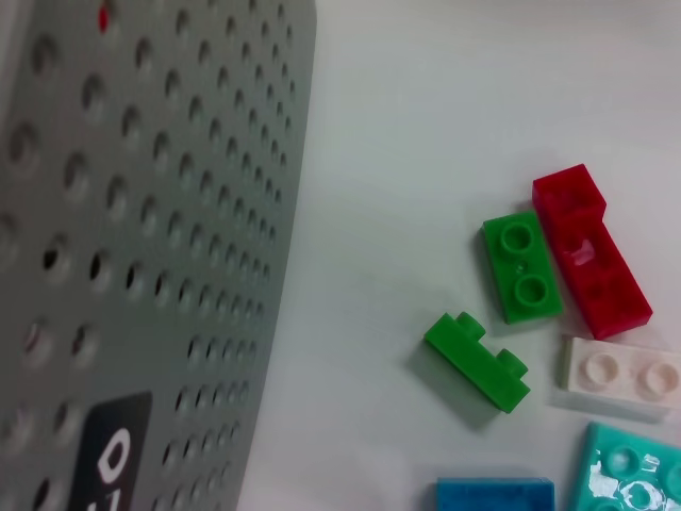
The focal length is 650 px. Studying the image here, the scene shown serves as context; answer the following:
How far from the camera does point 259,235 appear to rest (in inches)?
6.22

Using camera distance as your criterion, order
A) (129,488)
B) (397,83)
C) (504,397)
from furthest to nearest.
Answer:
(397,83) → (504,397) → (129,488)

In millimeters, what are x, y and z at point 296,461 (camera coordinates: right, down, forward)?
(-11, 60, 194)

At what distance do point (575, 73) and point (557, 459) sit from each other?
114mm

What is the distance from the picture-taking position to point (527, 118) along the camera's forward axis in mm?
199

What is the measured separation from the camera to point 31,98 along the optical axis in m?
0.067

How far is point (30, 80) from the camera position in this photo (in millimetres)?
66

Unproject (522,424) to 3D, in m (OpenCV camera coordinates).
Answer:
(0.054, 0.047, 0.187)

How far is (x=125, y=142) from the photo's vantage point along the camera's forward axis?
0.089 m

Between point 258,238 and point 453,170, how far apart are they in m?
0.075

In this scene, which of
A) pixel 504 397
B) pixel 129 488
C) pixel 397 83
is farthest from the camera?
pixel 397 83

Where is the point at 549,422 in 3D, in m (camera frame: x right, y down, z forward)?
(0.062, 0.046, 0.186)

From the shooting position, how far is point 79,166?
0.257 feet

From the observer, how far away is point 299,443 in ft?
0.639

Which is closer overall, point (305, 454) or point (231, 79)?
point (231, 79)

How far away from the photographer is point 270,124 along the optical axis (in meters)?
0.154

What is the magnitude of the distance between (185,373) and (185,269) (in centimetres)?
2.1

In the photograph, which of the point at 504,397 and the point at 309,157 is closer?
the point at 504,397

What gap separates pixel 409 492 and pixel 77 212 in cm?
14.2

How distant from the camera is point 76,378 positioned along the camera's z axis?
0.086 m

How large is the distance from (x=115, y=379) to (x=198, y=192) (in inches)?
1.45

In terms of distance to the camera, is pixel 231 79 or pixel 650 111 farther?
pixel 650 111

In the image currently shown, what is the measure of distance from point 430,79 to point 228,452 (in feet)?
0.415
